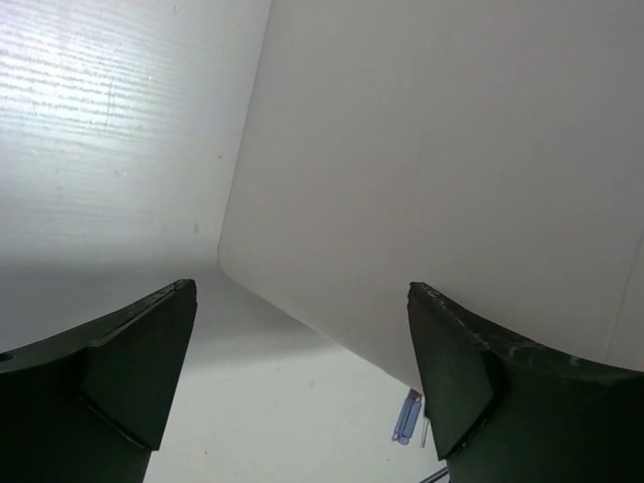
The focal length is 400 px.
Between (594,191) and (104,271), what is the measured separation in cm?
24.4

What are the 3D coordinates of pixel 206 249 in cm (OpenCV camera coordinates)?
(-7.5, 0.3, 27.6)

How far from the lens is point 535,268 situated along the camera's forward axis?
12.2 cm

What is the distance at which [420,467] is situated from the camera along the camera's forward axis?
1.781 feet

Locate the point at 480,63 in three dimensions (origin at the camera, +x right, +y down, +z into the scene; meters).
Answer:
(0.060, -0.066, 0.142)

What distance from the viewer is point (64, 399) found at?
7.4 cm

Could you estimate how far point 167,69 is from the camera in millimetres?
235

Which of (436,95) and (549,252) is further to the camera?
(436,95)

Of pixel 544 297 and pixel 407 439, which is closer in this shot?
pixel 544 297

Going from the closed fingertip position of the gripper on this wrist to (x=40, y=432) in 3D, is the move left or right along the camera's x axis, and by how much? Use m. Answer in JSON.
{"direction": "left", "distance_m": 0.042}

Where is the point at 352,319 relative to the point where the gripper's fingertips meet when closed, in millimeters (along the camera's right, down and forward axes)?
(23, 17, 32)

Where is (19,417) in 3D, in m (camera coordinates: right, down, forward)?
(-0.047, 0.028, 0.063)

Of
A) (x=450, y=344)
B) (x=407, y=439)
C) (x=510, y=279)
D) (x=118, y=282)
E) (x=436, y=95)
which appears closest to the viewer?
(x=450, y=344)

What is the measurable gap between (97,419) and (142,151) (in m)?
0.187

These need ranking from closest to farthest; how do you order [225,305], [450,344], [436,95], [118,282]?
[450,344] → [436,95] → [118,282] → [225,305]

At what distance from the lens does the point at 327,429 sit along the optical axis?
401 mm

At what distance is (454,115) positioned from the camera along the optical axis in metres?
0.147

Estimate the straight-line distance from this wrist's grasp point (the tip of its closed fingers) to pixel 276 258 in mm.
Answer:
78

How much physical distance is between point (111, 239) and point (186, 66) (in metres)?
0.115

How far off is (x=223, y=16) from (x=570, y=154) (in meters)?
0.222

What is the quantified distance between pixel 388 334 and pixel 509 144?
8.6cm

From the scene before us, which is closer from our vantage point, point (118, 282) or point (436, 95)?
point (436, 95)

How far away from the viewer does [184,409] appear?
0.292 metres

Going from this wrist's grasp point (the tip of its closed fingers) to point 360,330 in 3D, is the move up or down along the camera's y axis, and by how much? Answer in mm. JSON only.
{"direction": "down", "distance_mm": 22}

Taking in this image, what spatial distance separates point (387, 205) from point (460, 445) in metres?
0.097

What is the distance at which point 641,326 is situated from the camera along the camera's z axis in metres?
0.102

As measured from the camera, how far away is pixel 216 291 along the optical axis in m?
0.288
